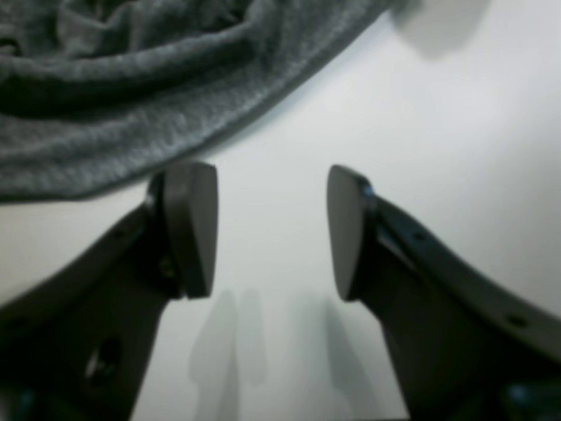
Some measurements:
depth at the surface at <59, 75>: 16 centimetres
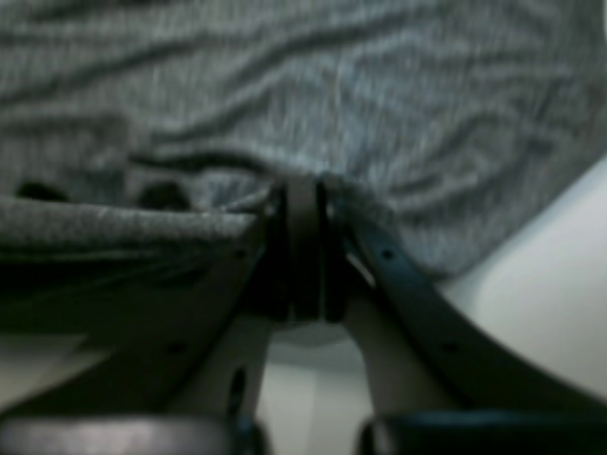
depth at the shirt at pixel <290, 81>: 21 centimetres
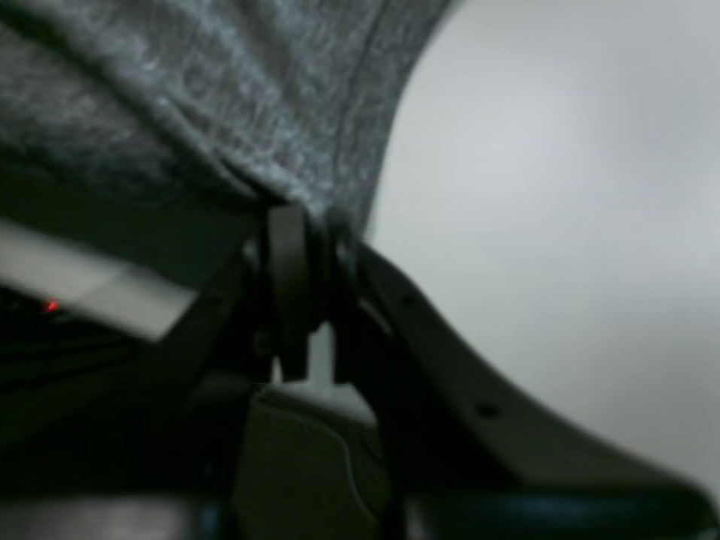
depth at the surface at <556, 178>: 16 centimetres
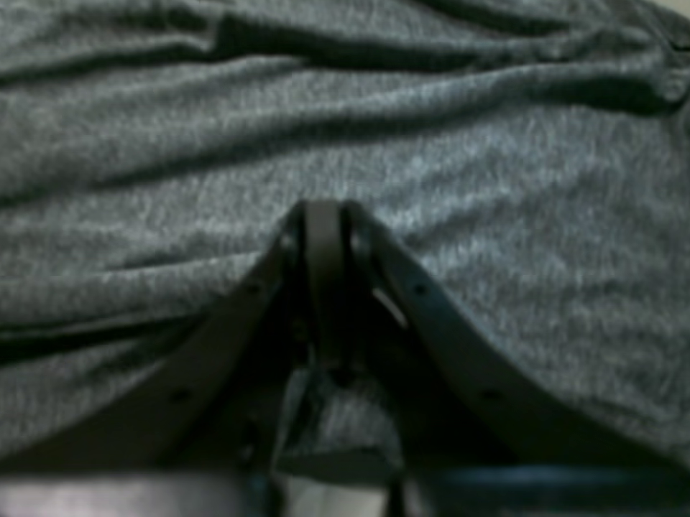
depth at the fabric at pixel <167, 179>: 19 centimetres
